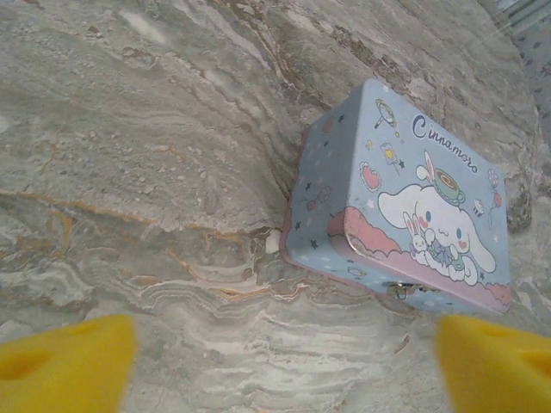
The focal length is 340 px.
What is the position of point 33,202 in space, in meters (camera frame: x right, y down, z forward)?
(-0.131, -0.002, 0.177)

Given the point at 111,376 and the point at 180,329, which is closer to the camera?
the point at 111,376

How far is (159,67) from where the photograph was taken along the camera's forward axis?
234 millimetres

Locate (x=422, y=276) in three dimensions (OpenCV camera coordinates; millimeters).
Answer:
(90, 44, 212)

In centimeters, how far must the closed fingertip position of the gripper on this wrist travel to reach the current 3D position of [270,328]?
14.6

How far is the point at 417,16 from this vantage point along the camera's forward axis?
0.450 m

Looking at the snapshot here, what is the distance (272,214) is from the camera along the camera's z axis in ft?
0.832

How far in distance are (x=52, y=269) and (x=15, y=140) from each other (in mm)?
73

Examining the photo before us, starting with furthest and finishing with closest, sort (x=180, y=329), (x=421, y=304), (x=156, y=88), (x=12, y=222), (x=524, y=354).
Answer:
(x=421, y=304)
(x=156, y=88)
(x=180, y=329)
(x=12, y=222)
(x=524, y=354)

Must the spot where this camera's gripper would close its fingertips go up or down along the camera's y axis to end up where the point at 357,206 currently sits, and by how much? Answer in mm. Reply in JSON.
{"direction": "up", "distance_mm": 36}

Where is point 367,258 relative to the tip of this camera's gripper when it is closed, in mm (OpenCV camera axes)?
(49, -5, 101)

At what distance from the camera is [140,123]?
0.218 metres

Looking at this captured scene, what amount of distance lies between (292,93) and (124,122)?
0.473 feet

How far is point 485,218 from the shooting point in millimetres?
269

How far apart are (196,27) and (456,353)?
27.0 centimetres

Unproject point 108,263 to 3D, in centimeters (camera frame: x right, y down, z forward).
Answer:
(-9.6, 3.2, 18.9)

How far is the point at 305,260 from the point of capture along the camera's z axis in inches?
9.21

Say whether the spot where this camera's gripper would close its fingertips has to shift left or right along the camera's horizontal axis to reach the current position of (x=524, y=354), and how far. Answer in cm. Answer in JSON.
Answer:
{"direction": "right", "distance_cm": 4.8}

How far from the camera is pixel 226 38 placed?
0.272 meters

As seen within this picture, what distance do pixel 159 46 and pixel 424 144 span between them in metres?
0.204

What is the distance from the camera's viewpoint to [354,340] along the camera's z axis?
0.266m

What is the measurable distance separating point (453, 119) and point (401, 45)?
115 mm

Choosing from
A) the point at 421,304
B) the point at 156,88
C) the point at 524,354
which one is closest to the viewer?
the point at 524,354

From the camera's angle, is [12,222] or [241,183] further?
[241,183]

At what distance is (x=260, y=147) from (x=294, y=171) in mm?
34

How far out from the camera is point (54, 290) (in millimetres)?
173
